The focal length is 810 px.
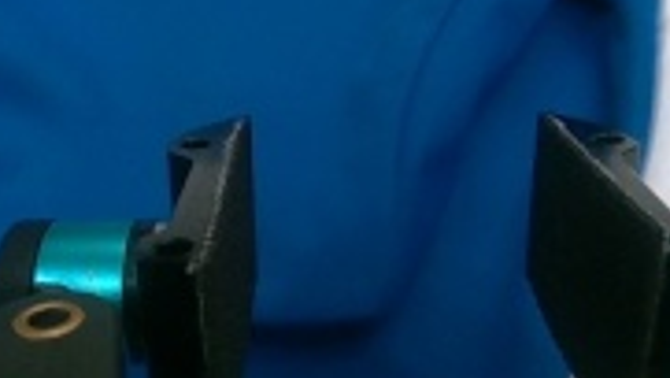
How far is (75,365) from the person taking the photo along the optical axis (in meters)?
0.065

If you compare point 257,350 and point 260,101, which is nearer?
point 257,350

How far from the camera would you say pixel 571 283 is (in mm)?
99

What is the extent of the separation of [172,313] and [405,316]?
54 millimetres

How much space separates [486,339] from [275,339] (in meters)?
0.033

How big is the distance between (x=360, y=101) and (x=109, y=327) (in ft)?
0.298

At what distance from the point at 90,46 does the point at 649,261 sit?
13.7 centimetres

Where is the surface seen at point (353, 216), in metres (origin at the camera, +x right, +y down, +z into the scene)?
(0.003, 0.005, 0.135)

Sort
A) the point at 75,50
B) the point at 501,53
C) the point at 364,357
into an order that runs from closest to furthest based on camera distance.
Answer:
the point at 364,357
the point at 501,53
the point at 75,50

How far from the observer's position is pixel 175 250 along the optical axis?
81 mm

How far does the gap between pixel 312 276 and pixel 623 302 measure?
0.179 ft

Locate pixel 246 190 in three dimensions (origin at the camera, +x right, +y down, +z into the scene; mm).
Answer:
(-12, 0, 105)

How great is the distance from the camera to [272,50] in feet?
0.551

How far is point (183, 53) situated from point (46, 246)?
0.311 ft

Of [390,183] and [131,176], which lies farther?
[131,176]

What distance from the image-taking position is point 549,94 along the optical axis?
0.147 metres

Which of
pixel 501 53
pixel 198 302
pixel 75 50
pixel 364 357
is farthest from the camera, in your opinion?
pixel 75 50

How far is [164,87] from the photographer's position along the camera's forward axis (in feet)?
0.556

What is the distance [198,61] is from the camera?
0.171 meters

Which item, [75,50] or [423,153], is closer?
[423,153]

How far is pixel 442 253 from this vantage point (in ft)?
0.424

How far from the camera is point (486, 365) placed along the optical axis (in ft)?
0.377

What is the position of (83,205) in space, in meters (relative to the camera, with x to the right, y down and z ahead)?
(-0.050, 0.003, 0.159)
